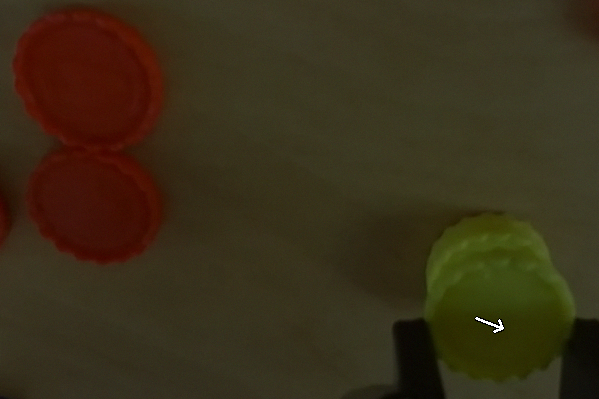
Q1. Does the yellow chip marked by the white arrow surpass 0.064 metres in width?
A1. No.

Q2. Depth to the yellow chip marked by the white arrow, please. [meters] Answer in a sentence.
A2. The estimated depth of the yellow chip marked by the white arrow from the camera is 0.159 metres.

